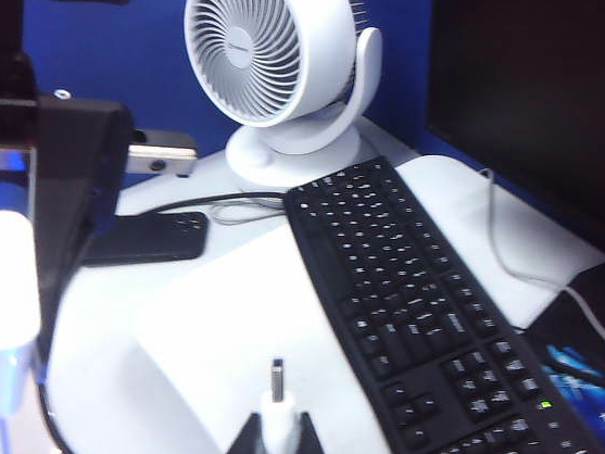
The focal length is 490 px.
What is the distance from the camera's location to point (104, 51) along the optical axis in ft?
2.148

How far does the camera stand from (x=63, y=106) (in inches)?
6.30

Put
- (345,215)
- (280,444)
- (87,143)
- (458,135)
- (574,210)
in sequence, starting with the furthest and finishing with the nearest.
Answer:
(345,215)
(458,135)
(574,210)
(87,143)
(280,444)

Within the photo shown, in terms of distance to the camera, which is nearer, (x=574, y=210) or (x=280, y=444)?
(x=280, y=444)

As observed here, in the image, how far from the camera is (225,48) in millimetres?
614

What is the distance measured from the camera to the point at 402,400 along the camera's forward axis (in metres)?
0.418

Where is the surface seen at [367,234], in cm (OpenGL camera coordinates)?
(7.3, -0.8, -55.1)

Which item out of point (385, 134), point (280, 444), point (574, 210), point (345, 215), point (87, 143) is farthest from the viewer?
point (385, 134)

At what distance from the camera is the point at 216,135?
2.663 feet

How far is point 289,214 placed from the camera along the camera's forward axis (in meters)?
0.605

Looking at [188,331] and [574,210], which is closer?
[574,210]

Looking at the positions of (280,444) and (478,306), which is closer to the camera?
(280,444)

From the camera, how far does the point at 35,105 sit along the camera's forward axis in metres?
0.161

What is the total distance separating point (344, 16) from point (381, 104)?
0.805 feet

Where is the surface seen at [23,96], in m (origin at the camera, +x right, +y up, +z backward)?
(-0.091, 0.043, -0.166)

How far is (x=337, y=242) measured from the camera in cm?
55.2

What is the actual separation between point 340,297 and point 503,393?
6.92 inches

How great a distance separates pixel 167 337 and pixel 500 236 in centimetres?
38.3

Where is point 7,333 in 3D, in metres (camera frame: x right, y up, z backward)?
(-0.057, -0.021, -0.098)

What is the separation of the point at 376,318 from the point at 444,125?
0.205 metres

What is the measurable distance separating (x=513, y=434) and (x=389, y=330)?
133mm

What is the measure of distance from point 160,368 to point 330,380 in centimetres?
17.0

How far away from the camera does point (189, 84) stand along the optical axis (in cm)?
74.0
